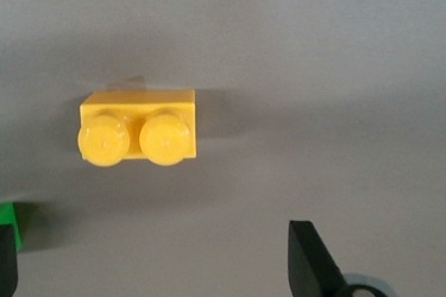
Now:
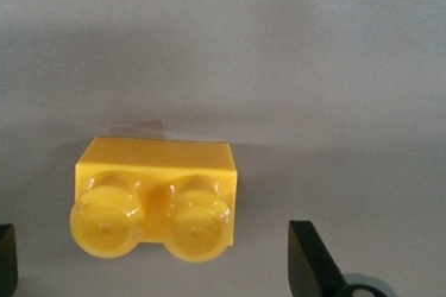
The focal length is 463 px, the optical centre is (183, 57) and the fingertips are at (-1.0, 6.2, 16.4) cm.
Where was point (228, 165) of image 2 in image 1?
[190, 100]
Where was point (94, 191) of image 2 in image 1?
[93, 121]
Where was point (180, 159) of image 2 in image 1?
[155, 99]
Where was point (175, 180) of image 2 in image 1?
[150, 112]
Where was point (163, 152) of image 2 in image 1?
[144, 96]
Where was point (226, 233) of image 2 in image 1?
[188, 145]
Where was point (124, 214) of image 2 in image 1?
[115, 136]
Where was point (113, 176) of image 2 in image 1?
[107, 112]
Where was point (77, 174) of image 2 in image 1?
[82, 111]
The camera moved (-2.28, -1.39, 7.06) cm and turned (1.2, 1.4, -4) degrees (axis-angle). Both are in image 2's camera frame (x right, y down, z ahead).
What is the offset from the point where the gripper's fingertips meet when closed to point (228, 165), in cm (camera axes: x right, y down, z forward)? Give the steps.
In image 1: (190, 100)
Lens distortion: small
With the camera's turn undone = (190, 100) rotated by (-1.2, -1.4, 4) degrees = (175, 110)
Parallax in y = 110 − 165 = -55 px
Pixels from centre = 110 − 57 = 53 px
Depth = (focal length × move down − pixels from centre × move ahead) ÷ parallax = (463 × (-1.39) − 53 × 7.06) ÷ (-55) = (-643.57 − 374.18) ÷ (-55) = -1017.75 ÷ (-55) = 18.5 cm
Right of the camera = (x − centre x) × depth ÷ focal length = (228 − 183) × 18.5 ÷ 463 = 1.8 cm
Down from the camera = (y − centre y) × depth ÷ focal length = (165 − 57) × 18.5 ÷ 463 = 4.3 cm
From the fingertips = (right, down, depth) − fingertips = (1.8, 4.3, 18.5) − (-1.0, 6.2, 16.4) = (2.8, -1.9, 2.1) cm
Would closing now pinch that exact spot? no
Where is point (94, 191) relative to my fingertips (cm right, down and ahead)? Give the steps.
In image 1: (93, 121)
Lens distortion: small
With the camera's turn undone = (93, 121) rotated by (-1.2, -1.4, 4) degrees = (76, 124)
Parallax in y = 124 − 191 = -67 px
Pixels from centre = 124 − 57 = 67 px
Depth = (focal length × move down − pixels from centre × move ahead) ÷ parallax = (463 × (-1.39) − 67 × 7.06) ÷ (-67) = (-643.57 − 473.02) ÷ (-67) = -1116.59 ÷ (-67) = 16.7 cm
Right of the camera = (x − centre x) × depth ÷ focal length = (94 − 183) × 16.7 ÷ 463 = -3.2 cm
Down from the camera = (y − centre y) × depth ÷ focal length = (191 − 57) × 16.7 ÷ 463 = 4.8 cm
From the fingertips = (right, down, depth) − fingertips = (-3.2, 4.8, 16.7) − (-1.0, 6.2, 16.4) = (-2.2, -1.4, 0.3) cm
Would closing now pinch that exact spot? maybe
